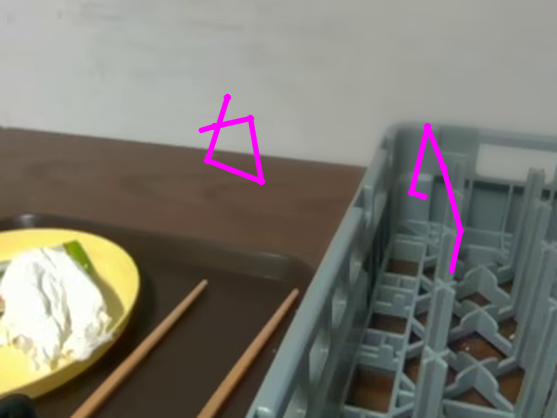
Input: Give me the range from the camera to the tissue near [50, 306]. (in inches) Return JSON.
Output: {"answer_in": 14.1}
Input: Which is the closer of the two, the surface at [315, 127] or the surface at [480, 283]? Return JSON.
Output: {"answer": "surface at [480, 283]"}
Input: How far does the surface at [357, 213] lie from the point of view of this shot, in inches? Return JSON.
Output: {"answer_in": 12.3}
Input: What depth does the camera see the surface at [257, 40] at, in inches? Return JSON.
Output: {"answer_in": 23.1}
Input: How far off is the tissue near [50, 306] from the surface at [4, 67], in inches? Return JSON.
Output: {"answer_in": 17.4}
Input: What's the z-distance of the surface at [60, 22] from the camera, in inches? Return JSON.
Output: {"answer_in": 25.4}
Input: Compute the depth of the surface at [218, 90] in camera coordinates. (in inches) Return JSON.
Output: {"answer_in": 24.5}
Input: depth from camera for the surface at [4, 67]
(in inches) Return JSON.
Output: {"answer_in": 27.3}
